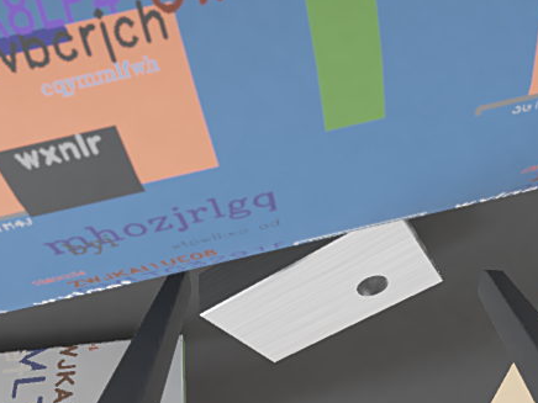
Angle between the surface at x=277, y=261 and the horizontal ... 90°
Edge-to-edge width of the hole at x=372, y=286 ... 1.1 centimetres
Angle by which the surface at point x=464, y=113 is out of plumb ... 88°
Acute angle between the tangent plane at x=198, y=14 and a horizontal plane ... 28°
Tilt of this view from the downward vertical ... 42°
